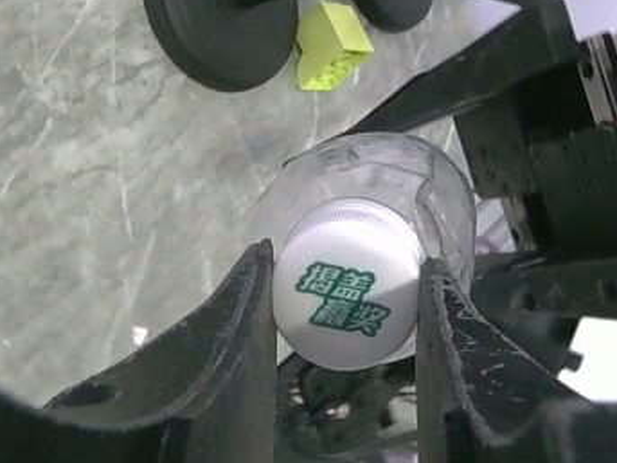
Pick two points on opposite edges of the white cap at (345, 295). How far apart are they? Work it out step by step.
True span ~ 3.3 cm
Edge pixels: (337, 368), (356, 199)
Apparent span = sqrt((356 - 337)**2 + (368 - 199)**2) = 170 px
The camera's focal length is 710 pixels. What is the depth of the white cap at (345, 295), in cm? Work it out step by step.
Depth = focal length * true span / apparent span = 710 * 3.3 / 170 = 13.8 cm
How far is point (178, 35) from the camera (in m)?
0.39
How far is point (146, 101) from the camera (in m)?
0.38
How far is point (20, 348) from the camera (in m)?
0.32
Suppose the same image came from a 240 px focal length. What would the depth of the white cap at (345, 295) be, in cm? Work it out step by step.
Depth = focal length * true span / apparent span = 240 * 3.3 / 170 = 4.7 cm
